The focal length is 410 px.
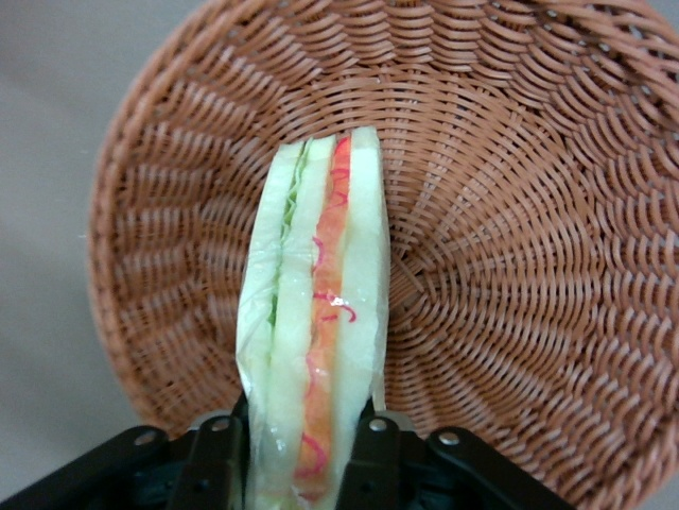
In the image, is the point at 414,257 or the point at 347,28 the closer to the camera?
the point at 347,28

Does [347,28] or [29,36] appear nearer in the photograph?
[347,28]

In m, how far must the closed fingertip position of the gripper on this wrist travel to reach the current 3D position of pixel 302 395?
0.036

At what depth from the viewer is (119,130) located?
0.603 ft

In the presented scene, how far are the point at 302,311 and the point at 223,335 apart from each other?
127mm

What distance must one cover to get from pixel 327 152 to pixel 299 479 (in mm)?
121

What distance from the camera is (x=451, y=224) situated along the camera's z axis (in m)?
0.214

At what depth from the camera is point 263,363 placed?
0.133 metres

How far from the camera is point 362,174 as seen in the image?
16.5 cm

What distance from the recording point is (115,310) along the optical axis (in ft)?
0.685

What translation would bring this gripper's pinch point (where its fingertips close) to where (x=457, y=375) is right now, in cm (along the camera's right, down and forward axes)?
(7.8, 1.3, 7.0)

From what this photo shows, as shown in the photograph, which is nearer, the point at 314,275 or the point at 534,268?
the point at 314,275

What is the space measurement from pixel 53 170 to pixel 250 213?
0.132 metres

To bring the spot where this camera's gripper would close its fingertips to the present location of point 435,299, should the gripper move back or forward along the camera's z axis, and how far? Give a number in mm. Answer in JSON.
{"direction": "forward", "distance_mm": 62}

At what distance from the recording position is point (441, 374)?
23.5 cm

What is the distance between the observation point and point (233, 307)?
0.242 m

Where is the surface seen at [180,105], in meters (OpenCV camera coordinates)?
(-0.074, -0.071, 0.187)

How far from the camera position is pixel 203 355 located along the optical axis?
24.6cm

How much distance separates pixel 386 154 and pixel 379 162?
4.4cm

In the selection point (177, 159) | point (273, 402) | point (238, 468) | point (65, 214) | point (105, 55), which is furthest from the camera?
point (65, 214)

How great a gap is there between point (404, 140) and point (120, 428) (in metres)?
0.276

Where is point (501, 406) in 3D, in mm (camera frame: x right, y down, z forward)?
(90, 83, 233)

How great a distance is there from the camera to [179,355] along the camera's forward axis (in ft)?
0.775

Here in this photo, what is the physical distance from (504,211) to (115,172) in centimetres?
18.7

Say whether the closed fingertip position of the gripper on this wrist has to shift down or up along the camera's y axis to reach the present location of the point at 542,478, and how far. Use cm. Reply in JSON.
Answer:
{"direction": "down", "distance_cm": 6.0}

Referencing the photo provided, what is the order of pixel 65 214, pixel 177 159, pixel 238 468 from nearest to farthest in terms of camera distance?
pixel 238 468
pixel 177 159
pixel 65 214

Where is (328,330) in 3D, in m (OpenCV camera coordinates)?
(-0.005, 0.023, 0.137)
